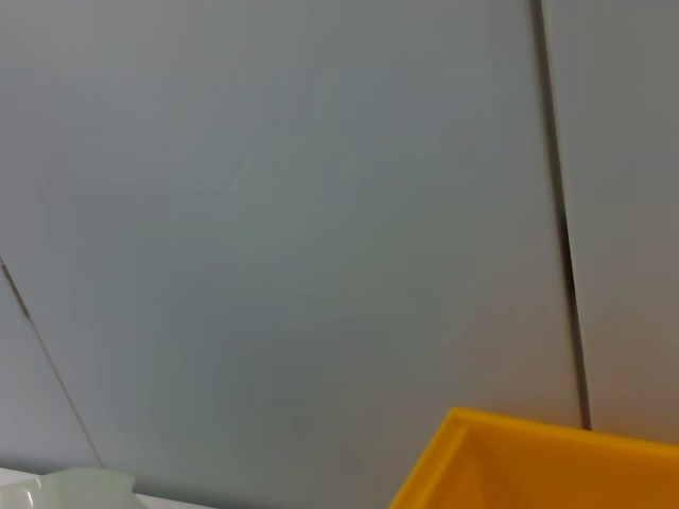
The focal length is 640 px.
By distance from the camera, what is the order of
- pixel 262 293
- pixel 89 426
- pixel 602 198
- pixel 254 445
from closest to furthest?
pixel 602 198 < pixel 262 293 < pixel 254 445 < pixel 89 426

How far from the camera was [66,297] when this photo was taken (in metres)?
0.458

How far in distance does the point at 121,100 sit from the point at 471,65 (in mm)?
194

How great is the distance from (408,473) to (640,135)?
248 mm

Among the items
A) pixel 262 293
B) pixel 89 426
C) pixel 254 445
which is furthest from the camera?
pixel 89 426

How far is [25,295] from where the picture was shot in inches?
18.69

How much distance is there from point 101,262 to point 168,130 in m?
0.121

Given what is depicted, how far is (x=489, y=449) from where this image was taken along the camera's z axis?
0.335 m

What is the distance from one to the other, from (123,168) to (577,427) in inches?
11.46

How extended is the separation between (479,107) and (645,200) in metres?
0.080

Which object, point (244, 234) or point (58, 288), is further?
point (58, 288)

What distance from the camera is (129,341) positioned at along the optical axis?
1.488ft

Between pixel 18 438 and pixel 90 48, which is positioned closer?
pixel 90 48

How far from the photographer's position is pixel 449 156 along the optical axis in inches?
11.75

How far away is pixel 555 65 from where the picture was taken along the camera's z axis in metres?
0.263

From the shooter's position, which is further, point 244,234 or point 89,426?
point 89,426

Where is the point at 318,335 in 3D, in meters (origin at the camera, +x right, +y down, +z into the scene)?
(-0.017, 0.047, 0.382)

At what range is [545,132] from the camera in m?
0.277

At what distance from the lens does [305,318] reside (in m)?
0.380

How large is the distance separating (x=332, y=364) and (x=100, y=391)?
214 mm

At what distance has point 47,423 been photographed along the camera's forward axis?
54.8 centimetres

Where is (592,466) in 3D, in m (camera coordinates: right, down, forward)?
(0.118, 0.101, 0.311)

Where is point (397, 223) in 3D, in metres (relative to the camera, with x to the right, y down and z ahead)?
(0.026, -0.017, 0.326)
